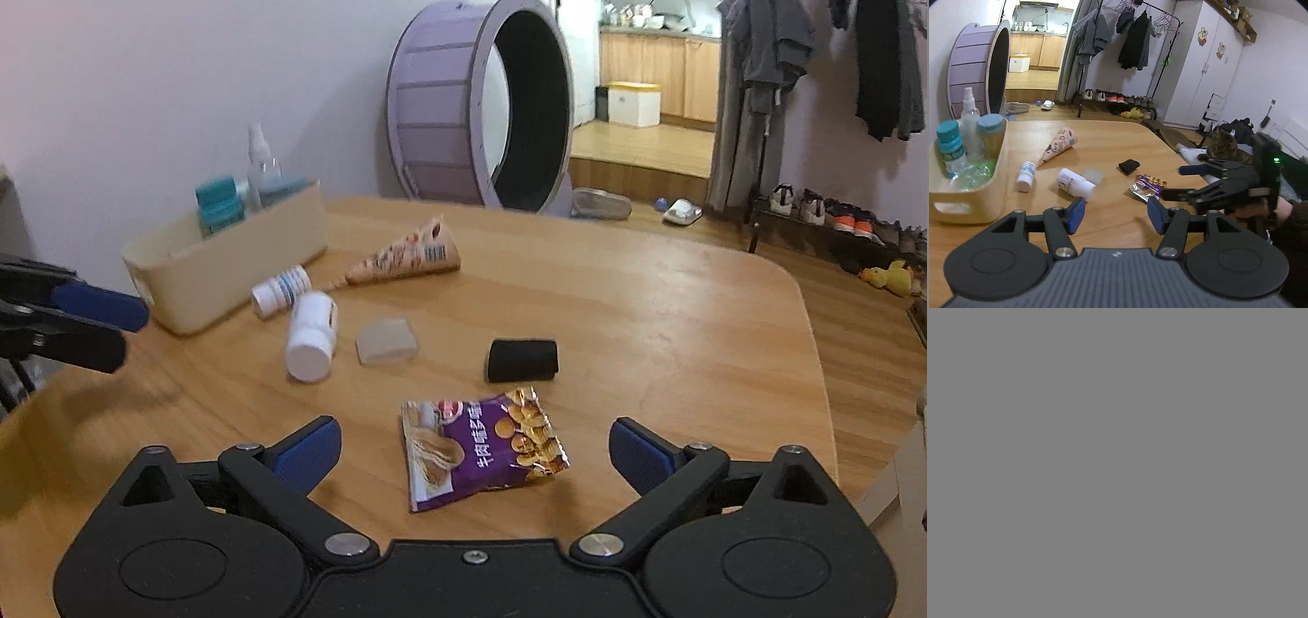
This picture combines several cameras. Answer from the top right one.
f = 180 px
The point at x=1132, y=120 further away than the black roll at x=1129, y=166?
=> Yes.
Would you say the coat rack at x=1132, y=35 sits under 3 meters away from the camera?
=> Yes.
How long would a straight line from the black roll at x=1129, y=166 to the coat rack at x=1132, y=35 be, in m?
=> 1.67 meters.
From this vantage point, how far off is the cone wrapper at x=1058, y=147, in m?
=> 0.33 meters.
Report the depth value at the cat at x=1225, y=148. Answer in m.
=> 0.61 meters.
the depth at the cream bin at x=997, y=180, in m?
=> 0.18 meters.
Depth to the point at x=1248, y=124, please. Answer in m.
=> 1.34 meters.
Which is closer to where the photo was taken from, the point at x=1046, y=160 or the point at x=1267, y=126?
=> The point at x=1046, y=160.
